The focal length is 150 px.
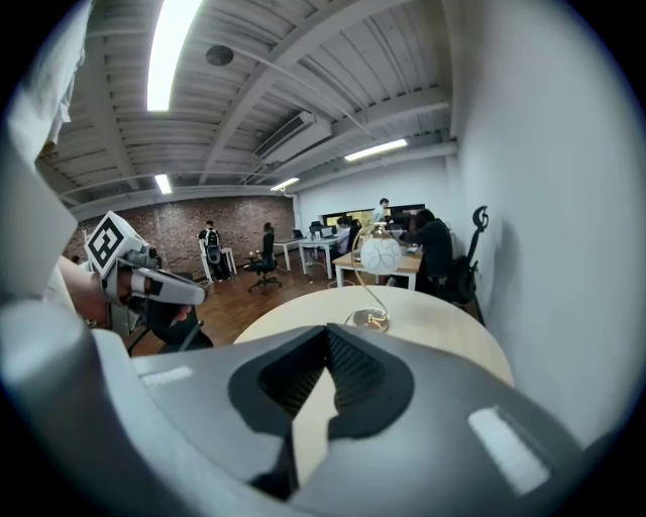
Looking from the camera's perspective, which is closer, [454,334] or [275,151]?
[454,334]

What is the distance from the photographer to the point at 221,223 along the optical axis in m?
4.16

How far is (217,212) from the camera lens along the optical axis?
404.7 cm

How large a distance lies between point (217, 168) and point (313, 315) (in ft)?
13.73

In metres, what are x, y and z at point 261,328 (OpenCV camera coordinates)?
(-0.278, 0.331, 0.602)

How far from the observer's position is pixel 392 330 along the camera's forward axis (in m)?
0.51

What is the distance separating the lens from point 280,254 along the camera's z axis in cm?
546.5

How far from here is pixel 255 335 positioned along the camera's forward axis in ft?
1.83

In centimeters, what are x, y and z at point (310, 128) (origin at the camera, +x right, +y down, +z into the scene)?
(-23.0, -190.2, 195.4)

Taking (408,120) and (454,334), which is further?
(408,120)

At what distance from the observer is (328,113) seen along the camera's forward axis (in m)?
1.99

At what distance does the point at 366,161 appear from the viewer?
332.4 cm

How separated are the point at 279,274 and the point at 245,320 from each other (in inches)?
71.04

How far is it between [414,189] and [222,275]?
5.34 m

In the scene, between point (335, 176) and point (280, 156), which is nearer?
point (280, 156)

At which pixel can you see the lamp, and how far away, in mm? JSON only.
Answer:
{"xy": [382, 253], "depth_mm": 419}

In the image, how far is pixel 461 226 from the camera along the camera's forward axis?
86.51 inches

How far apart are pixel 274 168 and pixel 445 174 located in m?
4.01
